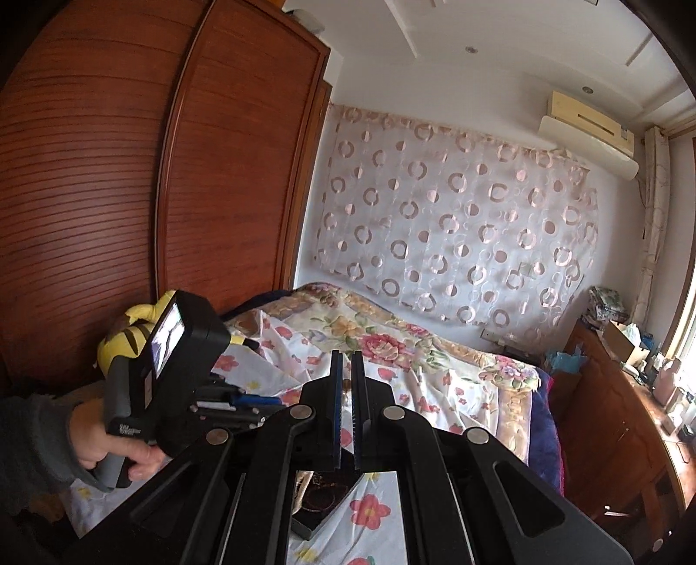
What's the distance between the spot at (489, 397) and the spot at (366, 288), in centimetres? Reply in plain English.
A string stretched from the spot at (489, 397) to the spot at (366, 288) would measure 148.3 cm.
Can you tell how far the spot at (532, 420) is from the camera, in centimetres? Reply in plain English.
The spot at (532, 420) appears at a camera distance of 82.0 cm.
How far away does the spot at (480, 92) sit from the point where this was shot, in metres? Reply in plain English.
The distance from the camera to the spot at (480, 92) is 1.430 m.
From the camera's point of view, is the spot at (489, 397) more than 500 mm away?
Yes.
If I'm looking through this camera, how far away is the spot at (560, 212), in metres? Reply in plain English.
The distance between the lens and the spot at (560, 212) is 1.416 m.
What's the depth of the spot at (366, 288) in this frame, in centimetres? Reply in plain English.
In this image, the depth of the spot at (366, 288) is roughly 228.5 cm.
